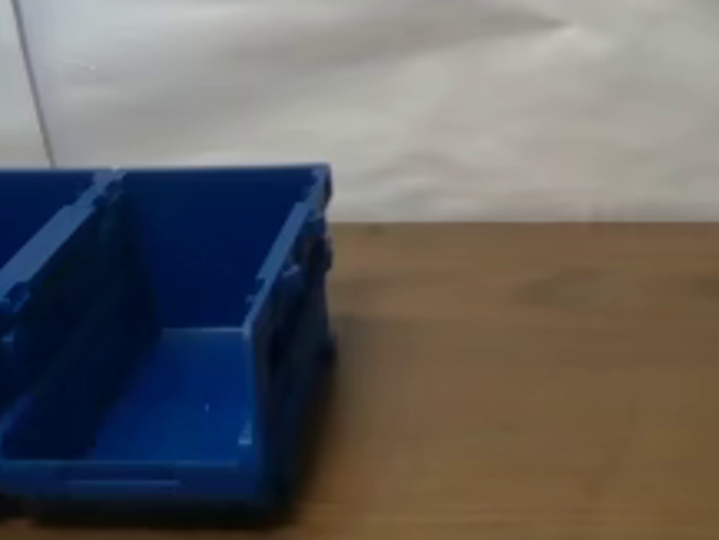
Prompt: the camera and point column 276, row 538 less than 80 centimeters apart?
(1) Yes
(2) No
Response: 1

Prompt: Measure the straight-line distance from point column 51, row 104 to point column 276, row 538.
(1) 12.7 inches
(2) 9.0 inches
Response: 1

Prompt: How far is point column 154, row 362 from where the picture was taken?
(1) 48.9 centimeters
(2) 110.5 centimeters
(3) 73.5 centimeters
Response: 1

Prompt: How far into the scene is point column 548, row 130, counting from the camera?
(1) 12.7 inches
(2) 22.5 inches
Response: 2

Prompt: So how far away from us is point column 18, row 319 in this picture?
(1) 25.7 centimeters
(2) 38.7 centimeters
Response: 2

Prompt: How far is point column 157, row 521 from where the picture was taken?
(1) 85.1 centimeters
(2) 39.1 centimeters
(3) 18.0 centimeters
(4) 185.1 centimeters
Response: 2

